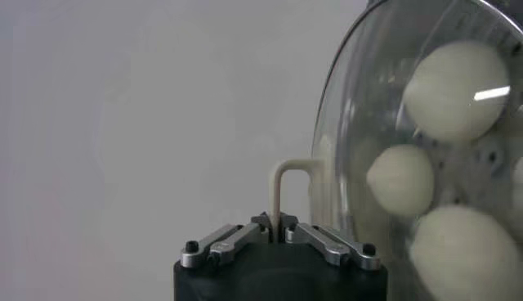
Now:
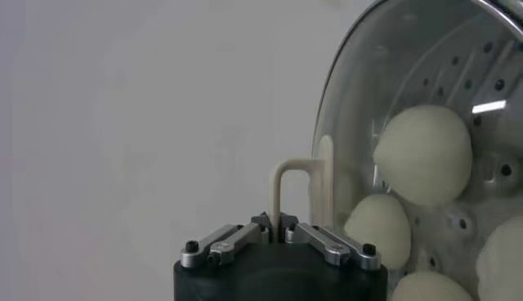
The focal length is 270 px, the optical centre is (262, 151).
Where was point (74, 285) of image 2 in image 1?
[95, 244]
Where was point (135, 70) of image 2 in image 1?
[153, 36]
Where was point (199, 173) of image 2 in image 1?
[216, 140]
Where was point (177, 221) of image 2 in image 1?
[193, 186]
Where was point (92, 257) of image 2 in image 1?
[111, 219]
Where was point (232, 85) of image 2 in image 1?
[249, 52]
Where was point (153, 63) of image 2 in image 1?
[171, 28]
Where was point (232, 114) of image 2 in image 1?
[249, 81]
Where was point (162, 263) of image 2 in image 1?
[178, 226]
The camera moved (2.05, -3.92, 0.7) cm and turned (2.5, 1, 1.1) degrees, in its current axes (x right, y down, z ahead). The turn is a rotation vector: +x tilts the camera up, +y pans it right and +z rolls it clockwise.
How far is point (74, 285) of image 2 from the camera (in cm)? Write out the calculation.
Same point in image 1: (95, 244)
Lens distortion: small
With the camera's turn undone = (95, 244) rotated by (-2.5, -1, -1.1) degrees = (88, 262)
Shift in y = 262 − 285 = -23 px
Pixels from centre = 262 − 151 = 111 px
Depth = (focal length × move down − pixels from centre × move ahead) ÷ shift = (270 × (-3.92) − 111 × 0.7) ÷ (-23) = (-1058.4 − 77.7) ÷ (-23) = -1136.1 ÷ (-23) = 49.4 cm
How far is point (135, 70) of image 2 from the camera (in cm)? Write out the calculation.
Same point in image 1: (153, 36)
Lens distortion: small
With the camera's turn undone = (153, 36) rotated by (-2.5, -1, -1.1) degrees = (147, 51)
Shift in y = 51 − 70 = -19 px
Pixels from centre = 51 − 151 = -100 px
Depth = (focal length × move down − pixels from centre × move ahead) ÷ shift = (270 × (-3.92) − (-100) × 0.7) ÷ (-19) = (-1058.4 − (-70)) ÷ (-19) = -988.4 ÷ (-19) = 52.0 cm
